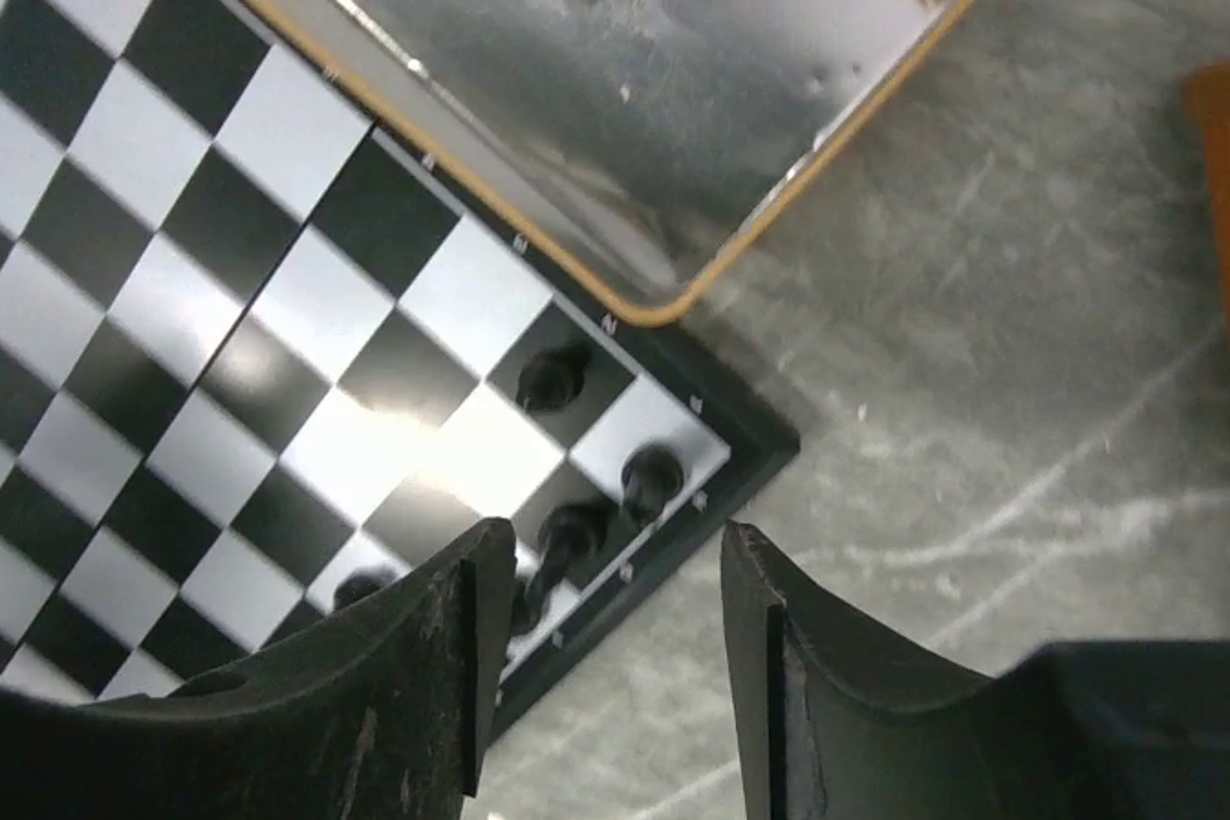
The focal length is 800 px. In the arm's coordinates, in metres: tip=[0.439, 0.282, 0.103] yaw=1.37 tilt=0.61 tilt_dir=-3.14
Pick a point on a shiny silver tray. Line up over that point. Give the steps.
Shiny silver tray: pixel (636, 119)
Going straight down, the gripper lands at: (665, 430)
Offset right in the picture ≈ -0.009 m
Offset up in the picture ≈ 0.082 m
Picture right, in the arm's axes = (cos(yaw), sin(yaw)) = (cos(1.37), sin(1.37)) = (0.199, 0.980)
Picture up, in the arm's axes = (-sin(yaw), cos(yaw)) = (-0.980, 0.199)
Move = offset right × picture right + offset up × picture up = -0.009 × (0.199, 0.980) + 0.082 × (-0.980, 0.199) = (-0.082, 0.007) m
Goal = tip + move = (0.439, 0.282) + (-0.082, 0.007) = (0.357, 0.289) m
Distance to move = √((-0.082)² + 0.007²) = 0.082 m
Lined up before the move (within 0.02 m)? 0.082 ≥ 0.02, so no
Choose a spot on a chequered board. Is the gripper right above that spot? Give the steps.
Chequered board: pixel (204, 315)
Going straight down, the gripper lands at: (665, 430)
Offset right in the picture ≈ -0.132 m
Offset up in the picture ≈ 0.029 m
Picture right, in the arm's axes = (cos(yaw), sin(yaw)) = (cos(1.37), sin(1.37)) = (0.199, 0.980)
Picture up, in the arm's axes = (-sin(yaw), cos(yaw)) = (-0.980, 0.199)
Move = offset right × picture right + offset up × picture up = -0.132 × (0.199, 0.980) + 0.029 × (-0.980, 0.199) = (-0.055, -0.124) m
Goal = tip + move = (0.439, 0.282) + (-0.055, -0.124) = (0.384, 0.158) m
Distance to move = √((-0.055)² + (-0.124)²) = 0.136 m
Lined up (within 0.02 m)? 0.136 ≥ 0.02, so no
